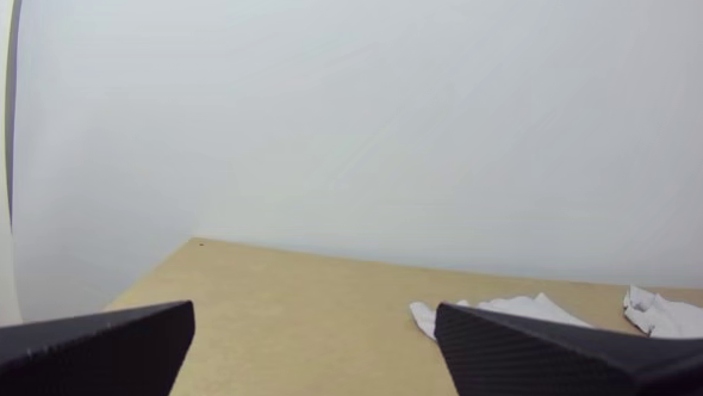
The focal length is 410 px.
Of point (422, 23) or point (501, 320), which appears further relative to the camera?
point (422, 23)

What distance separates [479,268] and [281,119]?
35.4 cm

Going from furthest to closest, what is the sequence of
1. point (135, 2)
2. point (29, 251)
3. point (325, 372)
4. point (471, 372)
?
point (29, 251) > point (135, 2) > point (325, 372) > point (471, 372)

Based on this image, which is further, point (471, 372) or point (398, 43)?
point (398, 43)

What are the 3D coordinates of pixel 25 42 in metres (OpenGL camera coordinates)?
(-0.549, 0.275, -0.503)

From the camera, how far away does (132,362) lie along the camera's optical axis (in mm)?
68

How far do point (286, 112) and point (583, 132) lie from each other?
432 millimetres

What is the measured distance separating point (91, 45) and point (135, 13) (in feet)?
0.298

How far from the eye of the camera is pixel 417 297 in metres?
0.474

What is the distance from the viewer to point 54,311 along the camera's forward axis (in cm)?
61.2

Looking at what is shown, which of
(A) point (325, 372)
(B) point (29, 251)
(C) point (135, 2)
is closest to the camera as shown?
(A) point (325, 372)

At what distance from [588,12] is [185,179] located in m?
0.647

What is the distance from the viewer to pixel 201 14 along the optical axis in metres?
0.505

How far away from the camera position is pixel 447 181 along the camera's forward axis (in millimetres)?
557

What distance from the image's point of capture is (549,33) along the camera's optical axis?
1.665 ft

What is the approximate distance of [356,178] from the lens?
55.7 centimetres

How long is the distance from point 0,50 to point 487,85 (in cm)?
82.0

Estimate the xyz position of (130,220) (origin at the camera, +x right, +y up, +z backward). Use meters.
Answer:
(-0.338, -0.033, -0.570)

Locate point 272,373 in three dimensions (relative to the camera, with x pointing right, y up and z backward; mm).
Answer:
(-61, -140, -303)

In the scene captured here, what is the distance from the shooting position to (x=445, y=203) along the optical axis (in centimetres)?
56.4

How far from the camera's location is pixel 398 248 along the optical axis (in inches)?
22.76

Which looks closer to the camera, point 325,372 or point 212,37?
point 325,372

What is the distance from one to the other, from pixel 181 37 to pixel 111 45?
0.396 feet
